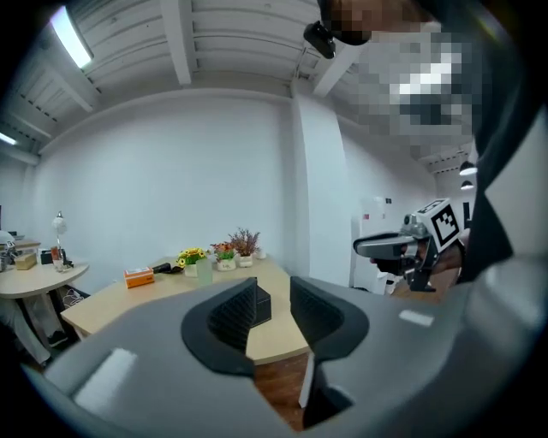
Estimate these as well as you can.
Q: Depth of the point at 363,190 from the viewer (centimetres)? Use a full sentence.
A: The point at 363,190 sits 169.1 centimetres from the camera.
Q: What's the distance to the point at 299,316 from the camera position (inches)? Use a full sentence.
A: The camera sees the point at 299,316 at a depth of 3.7 inches.
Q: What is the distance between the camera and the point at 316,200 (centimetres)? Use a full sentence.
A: The point at 316,200 sits 113.1 centimetres from the camera.
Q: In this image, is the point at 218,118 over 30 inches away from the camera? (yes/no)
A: Yes.
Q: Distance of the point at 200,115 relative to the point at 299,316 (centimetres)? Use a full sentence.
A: In the real scene, the point at 299,316 and the point at 200,115 are separated by 183.2 centimetres, point to point.
